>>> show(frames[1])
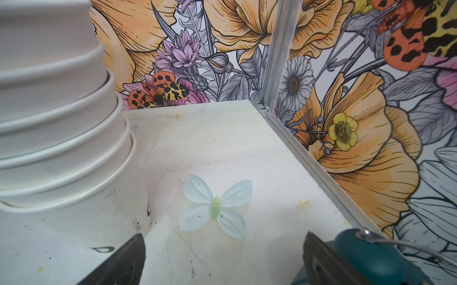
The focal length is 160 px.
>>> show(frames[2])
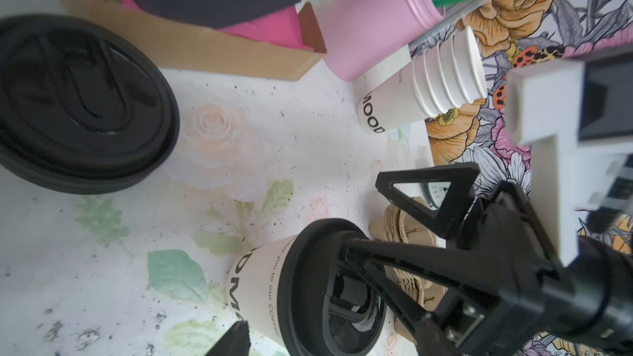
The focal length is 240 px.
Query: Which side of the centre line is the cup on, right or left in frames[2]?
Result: Right
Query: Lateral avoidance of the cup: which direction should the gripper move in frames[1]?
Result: Right
